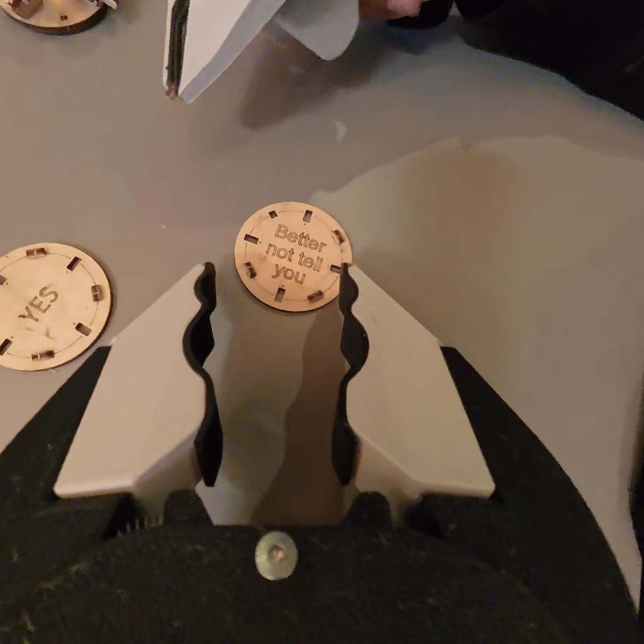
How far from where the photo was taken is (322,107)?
7.37 inches

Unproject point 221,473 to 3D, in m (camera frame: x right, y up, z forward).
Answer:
(-0.040, -0.058, 0.138)

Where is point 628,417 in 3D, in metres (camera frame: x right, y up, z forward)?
(0.134, -0.042, 0.181)

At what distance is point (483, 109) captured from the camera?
0.685ft

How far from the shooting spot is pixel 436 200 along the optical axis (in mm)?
188

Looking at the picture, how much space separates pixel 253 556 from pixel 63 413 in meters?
0.050

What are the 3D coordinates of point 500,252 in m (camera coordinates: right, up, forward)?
(0.086, 0.035, 0.189)

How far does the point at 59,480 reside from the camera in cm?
5.9

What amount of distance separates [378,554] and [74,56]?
23.9 cm

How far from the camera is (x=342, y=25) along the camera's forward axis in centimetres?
13.9

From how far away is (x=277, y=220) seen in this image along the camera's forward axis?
166 millimetres

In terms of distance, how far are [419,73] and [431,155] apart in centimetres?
5.4

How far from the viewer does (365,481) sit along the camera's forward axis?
0.075 meters

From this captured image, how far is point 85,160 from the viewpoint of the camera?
0.502ft

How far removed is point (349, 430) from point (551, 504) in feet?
0.114

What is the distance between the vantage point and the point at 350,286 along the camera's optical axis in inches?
4.91

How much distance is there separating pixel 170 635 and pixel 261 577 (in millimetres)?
12
